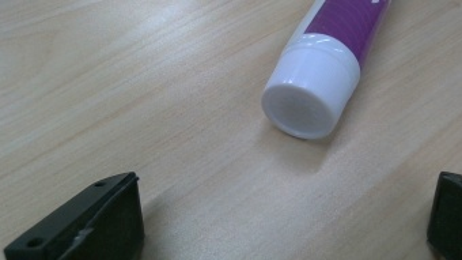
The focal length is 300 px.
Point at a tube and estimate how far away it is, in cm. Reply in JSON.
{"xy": [314, 79], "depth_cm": 9.4}
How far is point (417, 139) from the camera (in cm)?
11.7
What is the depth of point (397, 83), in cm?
12.8
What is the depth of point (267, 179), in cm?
11.0
